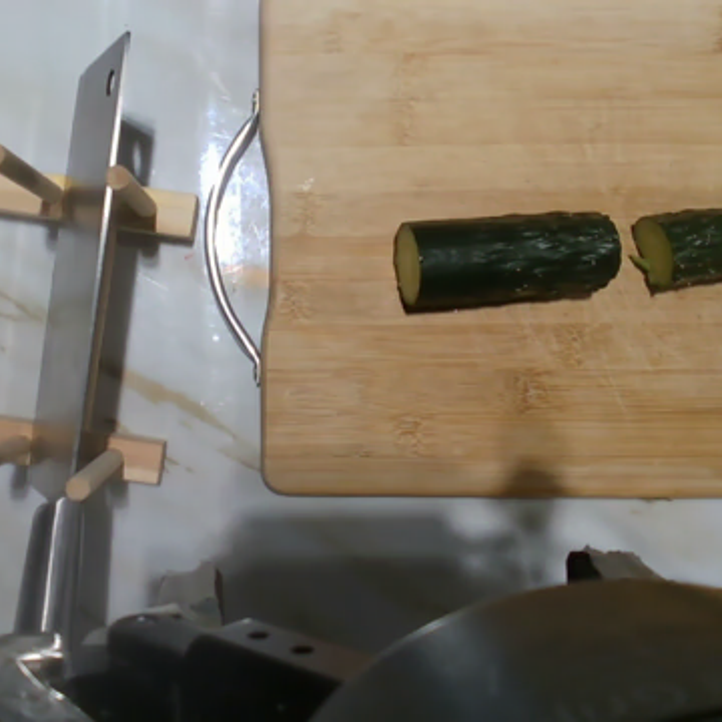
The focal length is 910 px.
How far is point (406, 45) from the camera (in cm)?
40.3
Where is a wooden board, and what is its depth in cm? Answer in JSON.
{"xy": [460, 109], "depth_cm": 40.4}
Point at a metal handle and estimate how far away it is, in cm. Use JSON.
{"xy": [245, 133], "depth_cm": 41.8}
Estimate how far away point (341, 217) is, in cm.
40.6
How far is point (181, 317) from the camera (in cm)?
42.6
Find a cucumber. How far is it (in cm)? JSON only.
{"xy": [472, 261], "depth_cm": 37.1}
